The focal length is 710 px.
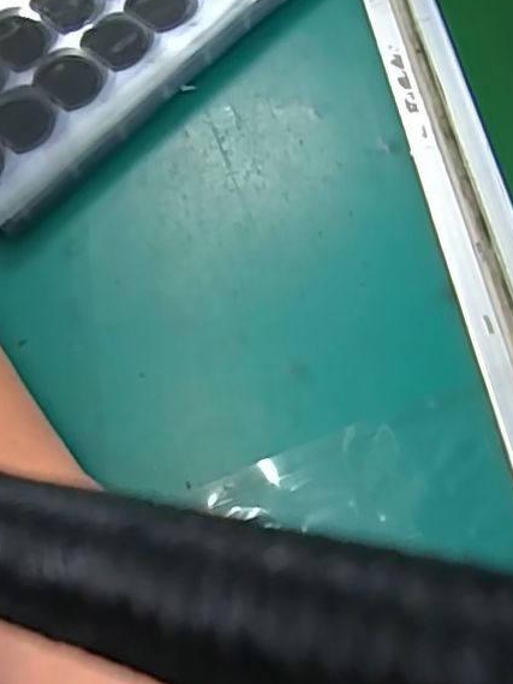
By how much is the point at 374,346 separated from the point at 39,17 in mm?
219

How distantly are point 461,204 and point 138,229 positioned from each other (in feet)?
0.48

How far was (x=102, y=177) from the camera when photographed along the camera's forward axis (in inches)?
12.85

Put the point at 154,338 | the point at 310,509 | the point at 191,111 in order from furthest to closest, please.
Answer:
1. the point at 191,111
2. the point at 154,338
3. the point at 310,509

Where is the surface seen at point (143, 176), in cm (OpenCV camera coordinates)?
(-5.2, -7.7, 32.7)

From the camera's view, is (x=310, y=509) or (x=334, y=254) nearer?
(x=310, y=509)

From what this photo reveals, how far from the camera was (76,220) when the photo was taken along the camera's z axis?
324 millimetres

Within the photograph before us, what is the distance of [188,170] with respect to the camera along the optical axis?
12.85 inches

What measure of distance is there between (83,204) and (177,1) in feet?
0.35

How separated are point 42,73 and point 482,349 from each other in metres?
0.23

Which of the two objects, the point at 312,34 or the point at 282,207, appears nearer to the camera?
the point at 282,207

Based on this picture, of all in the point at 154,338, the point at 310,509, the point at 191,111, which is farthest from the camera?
the point at 191,111

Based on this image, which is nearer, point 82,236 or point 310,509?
point 310,509

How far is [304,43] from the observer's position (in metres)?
0.35

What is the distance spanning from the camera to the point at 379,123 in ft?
1.07

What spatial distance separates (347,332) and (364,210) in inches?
2.27

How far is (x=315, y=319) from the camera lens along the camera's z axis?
0.979 feet

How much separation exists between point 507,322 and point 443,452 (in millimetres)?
64

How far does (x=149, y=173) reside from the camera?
0.33 metres

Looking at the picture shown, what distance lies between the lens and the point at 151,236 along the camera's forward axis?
0.32 metres

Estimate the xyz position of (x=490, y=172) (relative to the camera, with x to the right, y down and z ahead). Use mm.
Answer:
(109, -79, 317)

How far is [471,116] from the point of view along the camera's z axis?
329 millimetres

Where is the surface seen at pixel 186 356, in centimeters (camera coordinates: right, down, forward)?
(-2.8, 0.5, 29.7)
